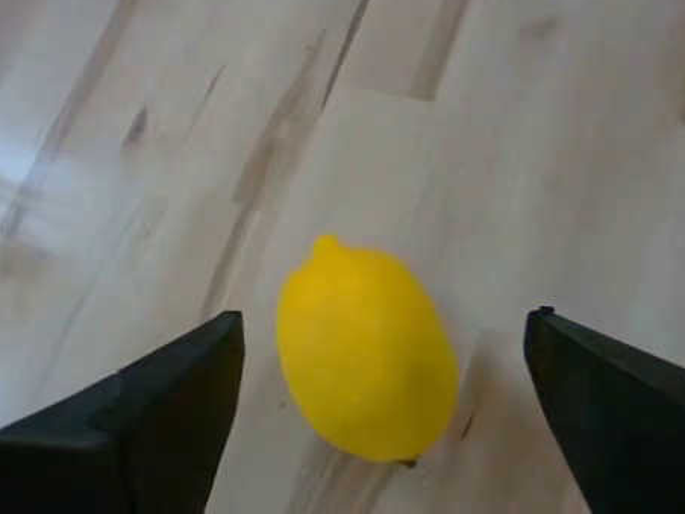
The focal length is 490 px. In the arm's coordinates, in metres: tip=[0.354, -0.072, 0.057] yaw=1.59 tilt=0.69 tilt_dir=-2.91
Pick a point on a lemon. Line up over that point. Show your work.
Lemon: pixel (365, 366)
Where the gripper would land: (395, 344)
Gap right in the picture ~ -0.007 m
Gap up in the picture ~ -0.006 m
Picture right, in the arm's axes = (cos(yaw), sin(yaw)) = (cos(1.59), sin(1.59)) = (-0.019, 1.000)
Picture up, in the arm's axes = (-sin(yaw), cos(yaw)) = (-1.000, -0.019)
Move = gap right * picture right + gap up * picture up = -0.007 * (-0.019, 1.000) + (-0.006) * (-1.000, -0.019) = (0.006, -0.007) m
Target = tip + move = (0.354, -0.072) + (0.006, -0.007) = (0.360, -0.079) m
Length of the move = sqrt(0.006**2 + (-0.007)**2) = 0.009 m
Lined up already (within 0.02 m)? 0.009 < 0.02, so yes
